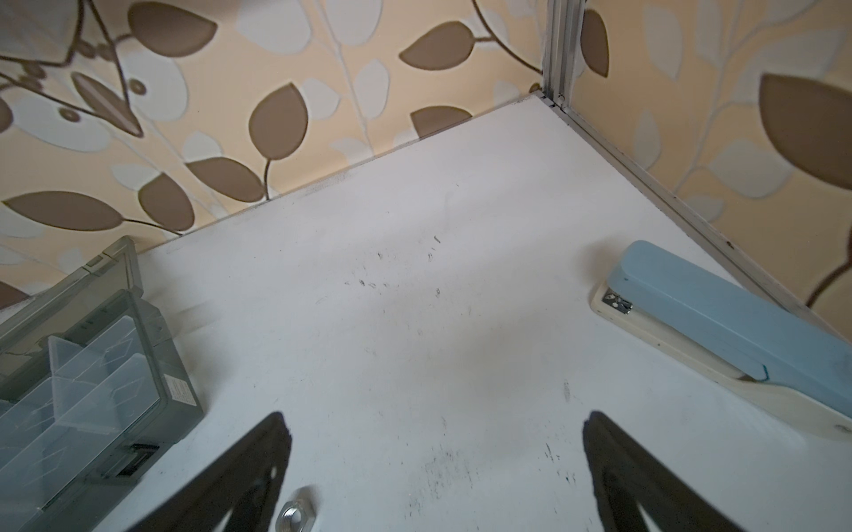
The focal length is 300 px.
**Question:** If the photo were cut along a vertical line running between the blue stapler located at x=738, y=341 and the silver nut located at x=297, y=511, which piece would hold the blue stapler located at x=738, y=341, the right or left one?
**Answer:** Right

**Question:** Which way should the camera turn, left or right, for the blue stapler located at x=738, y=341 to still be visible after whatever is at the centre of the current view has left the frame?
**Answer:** Right

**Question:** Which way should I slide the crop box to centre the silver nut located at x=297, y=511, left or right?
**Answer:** Left

